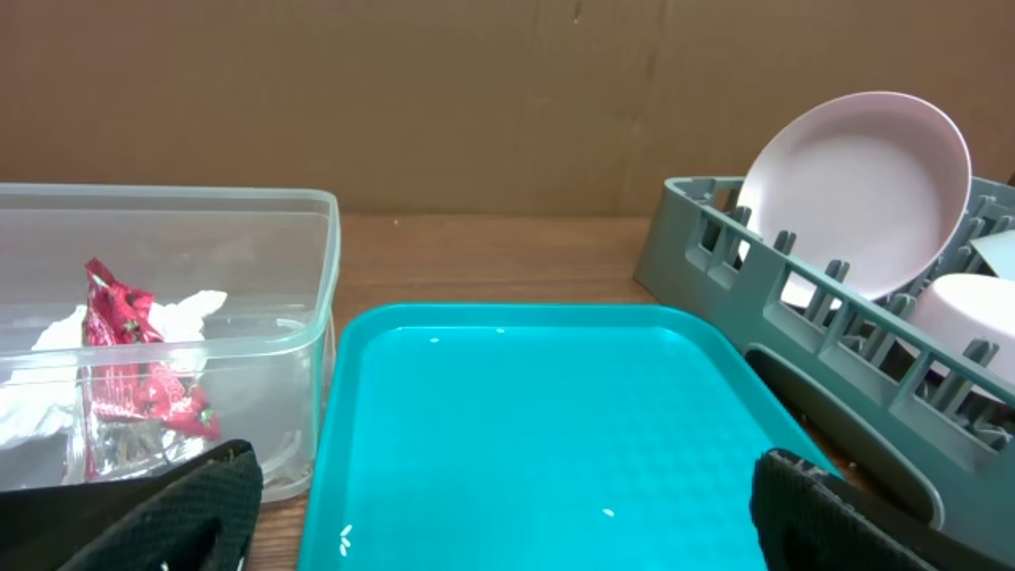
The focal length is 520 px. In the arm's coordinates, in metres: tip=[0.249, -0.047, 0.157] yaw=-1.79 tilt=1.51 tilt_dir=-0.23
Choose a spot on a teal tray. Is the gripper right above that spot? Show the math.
Teal tray: at (551, 433)
Going straight down, the gripper lands: below the picture
Gap right in the picture ≈ 0.047 m
Gap up in the picture ≈ 0.172 m
Picture right, in the arm's axes = (cos(yaw), sin(yaw)) = (cos(-1.79), sin(-1.79)) = (-0.217, -0.976)
Picture up, in the arm's axes = (-sin(yaw), cos(yaw)) = (0.976, -0.217)
Move = gap right * picture right + gap up * picture up = 0.047 * (-0.217, -0.976) + 0.172 * (0.976, -0.217) = (0.158, -0.083) m
Goal = tip + move = (0.249, -0.047) + (0.158, -0.083) = (0.407, -0.130) m
Length of the move = sqrt(0.158^2 + (-0.083)^2) = 0.178 m
Lined up (within 0.02 m)? 0.178 >= 0.02, so no
